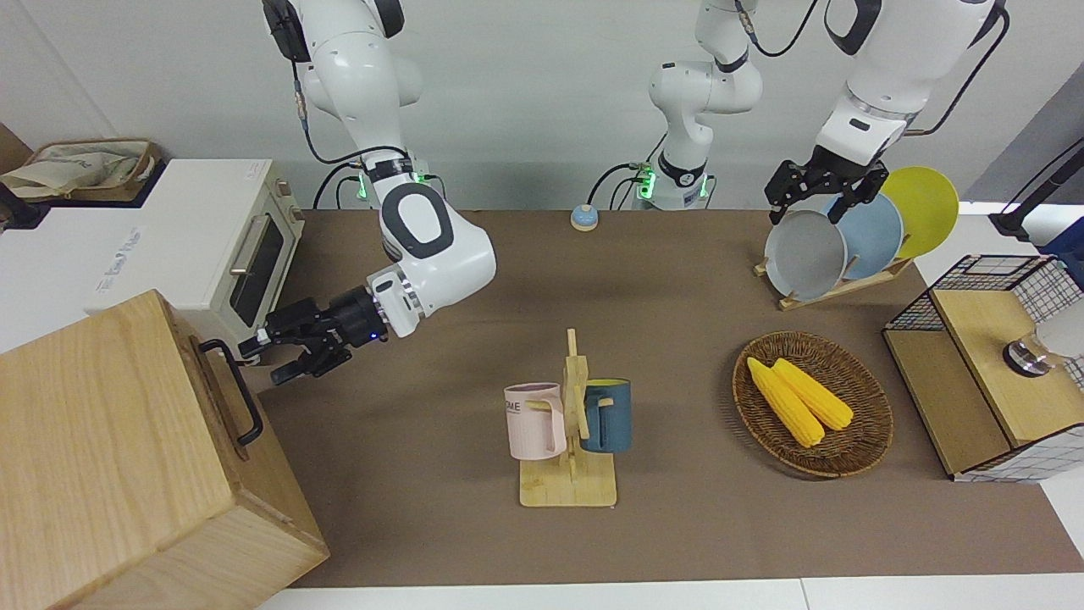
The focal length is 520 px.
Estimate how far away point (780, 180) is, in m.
0.72
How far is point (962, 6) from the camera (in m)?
0.50
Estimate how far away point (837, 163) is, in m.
0.66
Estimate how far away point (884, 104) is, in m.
0.58
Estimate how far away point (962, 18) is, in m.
0.50
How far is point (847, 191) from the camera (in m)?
0.72
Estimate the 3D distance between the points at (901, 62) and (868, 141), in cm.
8.3
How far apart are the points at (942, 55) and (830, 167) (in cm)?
16.6
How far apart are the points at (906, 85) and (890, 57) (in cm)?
3.7
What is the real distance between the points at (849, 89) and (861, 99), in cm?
2.1
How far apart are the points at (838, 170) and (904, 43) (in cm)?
16.5
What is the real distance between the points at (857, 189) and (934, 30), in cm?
26.8
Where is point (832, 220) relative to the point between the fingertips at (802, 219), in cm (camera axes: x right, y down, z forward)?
4.3, 0.3, -0.3
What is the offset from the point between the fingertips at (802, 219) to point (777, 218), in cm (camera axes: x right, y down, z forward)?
-4.7, 0.2, -1.9
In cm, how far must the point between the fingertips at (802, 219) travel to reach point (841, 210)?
5.2
